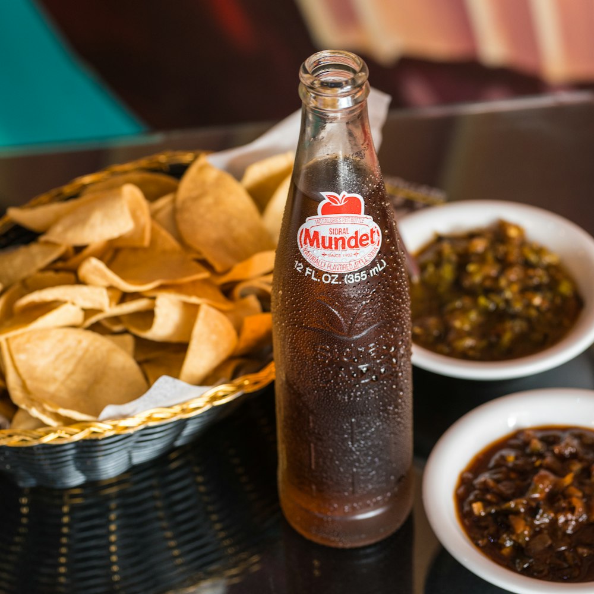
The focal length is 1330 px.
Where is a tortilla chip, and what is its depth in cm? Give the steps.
Pixel: (75, 370)
Edges: (10, 354), (146, 388)
Size in pixels = sqrt((146 - 10)^2 + (388 - 354)^2) = 140 px
Actual size: about 7.4 cm
Depth = focal length * actual size / size in pixels = 1330 * 7.4 / 140 = 70.3 cm
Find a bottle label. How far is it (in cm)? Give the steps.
Pixel: (340, 234)
Edges: (309, 262), (364, 211)
Size in pixels = sqrt((364 - 309)^2 + (262 - 211)^2) = 75 px
Actual size: about 3.3 cm
Depth = focal length * actual size / size in pixels = 1330 * 3.3 / 75 = 58.5 cm
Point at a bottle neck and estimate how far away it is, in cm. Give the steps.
Pixel: (335, 115)
Edges: (329, 50), (342, 189)
Size in pixels = sqrt((342 - 329)^2 + (189 - 50)^2) = 140 px
Actual size: about 5.9 cm
Depth = focal length * actual size / size in pixels = 1330 * 5.9 / 140 = 56.1 cm
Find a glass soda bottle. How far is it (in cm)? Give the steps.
Pixel: (340, 325)
Edges: (329, 50), (347, 546)
Size in pixels = sqrt((347 - 329)^2 + (546 - 50)^2) = 496 px
Actual size: about 22.8 cm
Depth = focal length * actual size / size in pixels = 1330 * 22.8 / 496 = 61.1 cm
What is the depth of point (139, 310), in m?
0.734
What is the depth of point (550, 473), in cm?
65.0
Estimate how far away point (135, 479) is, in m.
0.723
